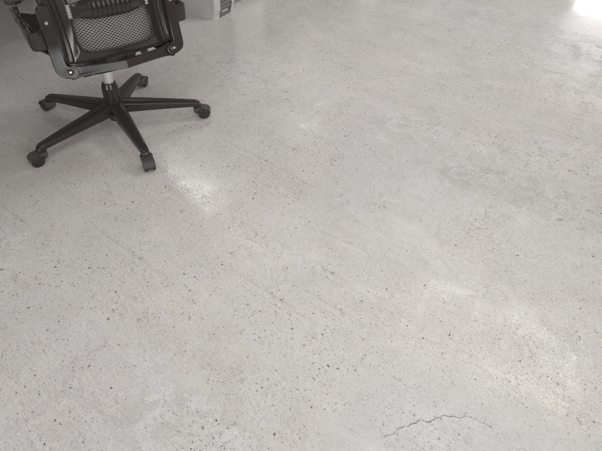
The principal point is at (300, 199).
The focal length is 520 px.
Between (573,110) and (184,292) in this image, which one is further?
(573,110)

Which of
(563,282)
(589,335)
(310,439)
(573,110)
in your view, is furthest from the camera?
(573,110)

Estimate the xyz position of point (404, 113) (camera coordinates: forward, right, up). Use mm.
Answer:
(2516, 499, 414)

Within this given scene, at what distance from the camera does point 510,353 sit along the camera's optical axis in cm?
150

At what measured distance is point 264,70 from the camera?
9.24 ft

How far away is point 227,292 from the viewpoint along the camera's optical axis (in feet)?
5.38

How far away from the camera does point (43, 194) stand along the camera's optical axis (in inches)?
77.7

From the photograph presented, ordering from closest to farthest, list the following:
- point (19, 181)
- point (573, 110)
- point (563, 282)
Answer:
point (563, 282) < point (19, 181) < point (573, 110)

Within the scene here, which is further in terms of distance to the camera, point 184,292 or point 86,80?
point 86,80

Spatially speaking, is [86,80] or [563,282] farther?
[86,80]

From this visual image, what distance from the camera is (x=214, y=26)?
10.7 ft

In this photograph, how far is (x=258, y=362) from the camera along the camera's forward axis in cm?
145

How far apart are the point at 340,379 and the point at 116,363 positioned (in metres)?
0.62

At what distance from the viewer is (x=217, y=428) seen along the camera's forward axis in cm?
131

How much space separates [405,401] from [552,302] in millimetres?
621

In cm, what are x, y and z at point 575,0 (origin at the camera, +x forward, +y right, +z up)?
(384, 203, 147)

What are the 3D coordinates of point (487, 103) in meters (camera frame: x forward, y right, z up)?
(2.62, 0.94, 0.48)

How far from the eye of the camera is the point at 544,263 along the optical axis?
1781 mm

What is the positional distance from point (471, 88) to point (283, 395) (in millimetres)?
1980

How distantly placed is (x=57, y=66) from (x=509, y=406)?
1.75 metres

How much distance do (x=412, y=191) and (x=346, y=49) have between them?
133cm

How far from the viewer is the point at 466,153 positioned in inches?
89.5

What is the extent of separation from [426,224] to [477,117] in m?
0.86
